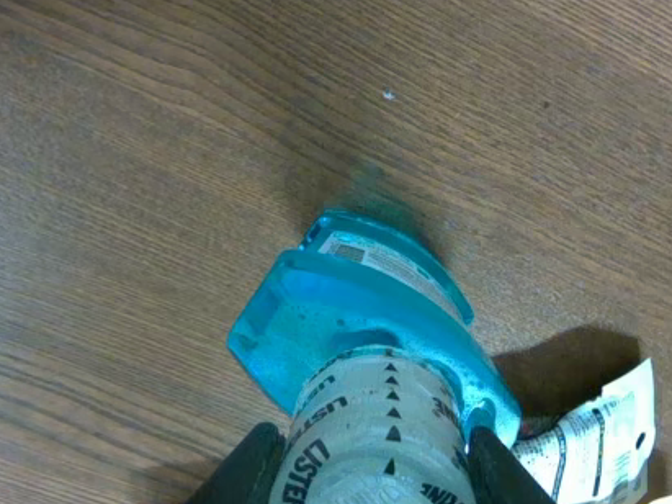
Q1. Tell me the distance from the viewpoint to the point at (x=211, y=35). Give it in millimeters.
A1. 233 millimeters.

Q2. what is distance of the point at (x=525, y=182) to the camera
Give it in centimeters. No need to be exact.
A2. 25 centimeters.

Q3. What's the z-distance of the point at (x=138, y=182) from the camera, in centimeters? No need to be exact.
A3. 24 centimeters.

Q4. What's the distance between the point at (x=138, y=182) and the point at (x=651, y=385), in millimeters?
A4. 262 millimeters.

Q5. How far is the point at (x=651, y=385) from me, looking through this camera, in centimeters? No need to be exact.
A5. 25 centimeters.

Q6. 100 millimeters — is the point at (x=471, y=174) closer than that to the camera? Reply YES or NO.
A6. NO.

